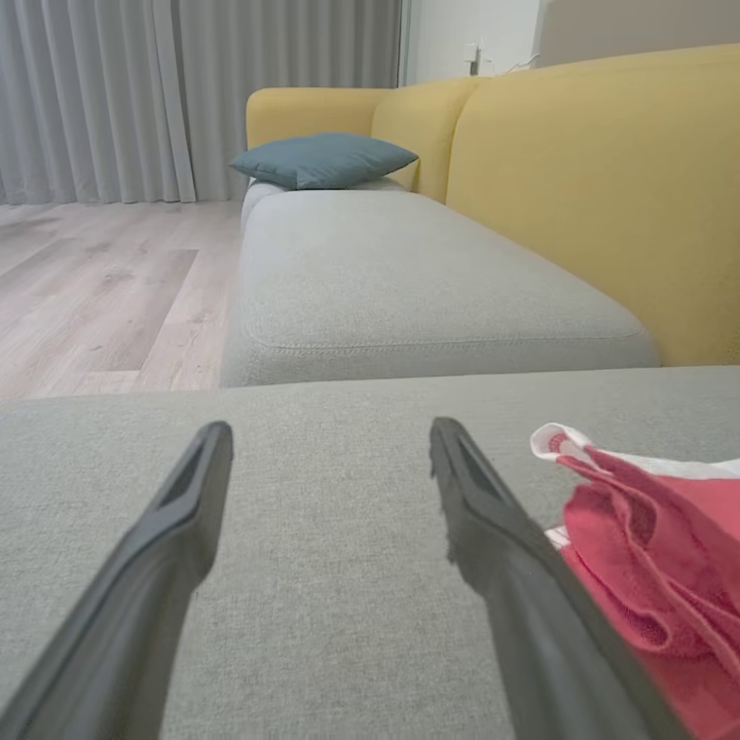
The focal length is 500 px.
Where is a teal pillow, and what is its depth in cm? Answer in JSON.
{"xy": [323, 160], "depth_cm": 155.5}
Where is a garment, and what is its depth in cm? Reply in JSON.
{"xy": [739, 585], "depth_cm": 14.8}
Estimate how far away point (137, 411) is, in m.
0.394
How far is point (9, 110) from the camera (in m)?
3.098
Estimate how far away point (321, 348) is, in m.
0.587
